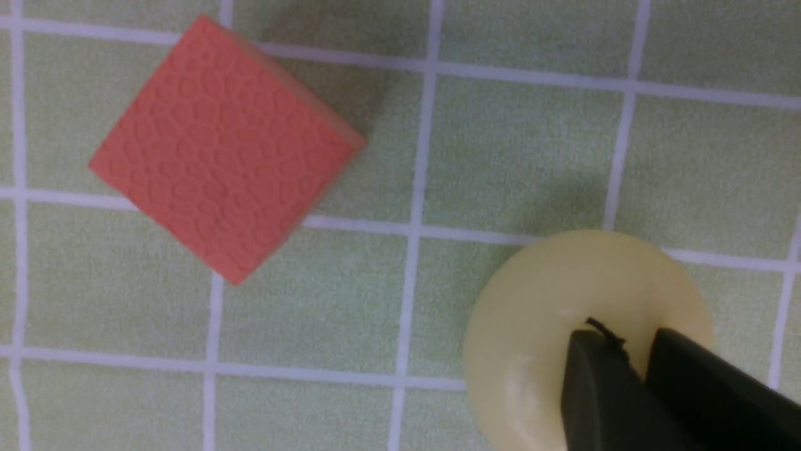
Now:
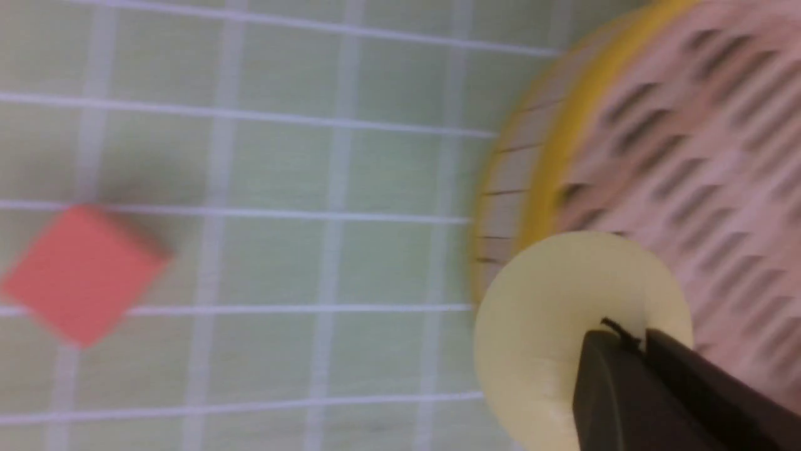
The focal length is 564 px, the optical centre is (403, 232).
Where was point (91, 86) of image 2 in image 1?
out of view
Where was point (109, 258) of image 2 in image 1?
[277, 126]
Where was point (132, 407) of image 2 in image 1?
[302, 363]
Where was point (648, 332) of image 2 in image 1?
on the gripper
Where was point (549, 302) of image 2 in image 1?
moved
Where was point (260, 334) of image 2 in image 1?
[493, 272]
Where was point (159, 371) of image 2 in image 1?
[341, 315]
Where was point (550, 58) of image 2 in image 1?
out of view
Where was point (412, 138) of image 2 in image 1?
out of view
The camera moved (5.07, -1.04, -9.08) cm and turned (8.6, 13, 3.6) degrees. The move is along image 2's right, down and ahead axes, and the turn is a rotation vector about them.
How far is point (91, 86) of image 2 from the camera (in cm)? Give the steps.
In image 1: out of view, so can't triangulate
Depth: about 21.9 cm
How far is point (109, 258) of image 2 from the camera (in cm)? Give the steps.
In image 1: (277, 126)
Lens distortion: small
Corrected for the turn = (277, 126) rotated by (-8.6, -13, -3.6) degrees = (132, 220)
Parallax in y = 220 - 258 = -38 px
Pixels from centre = 220 - 232 = -12 px
Depth = (focal length * move down - pixels from centre * move ahead) / parallax = (564 * (-1.04) - (-12) * (-9.08)) / (-38) = (-586.56 - 108.96) / (-38) = -695.52 / (-38) = 18.3 cm
